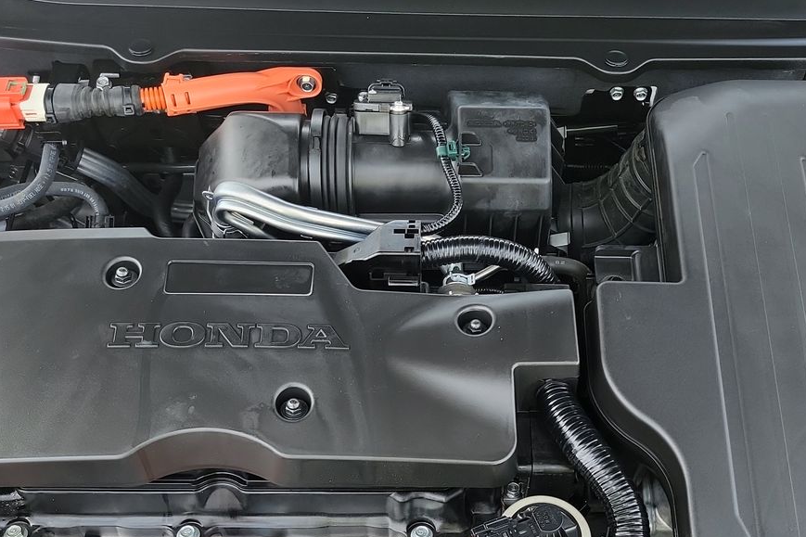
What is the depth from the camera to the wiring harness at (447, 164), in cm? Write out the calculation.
Edges: (431, 113), (431, 235)
Physical size parallel to the image plane ~ 8.8 cm
Apparent size = 235 - 113 = 122 px
Focal length ~ 1030 px
Depth = focal length * physical size / apparent size = 1030 * 8.8 / 122 = 74.3 cm
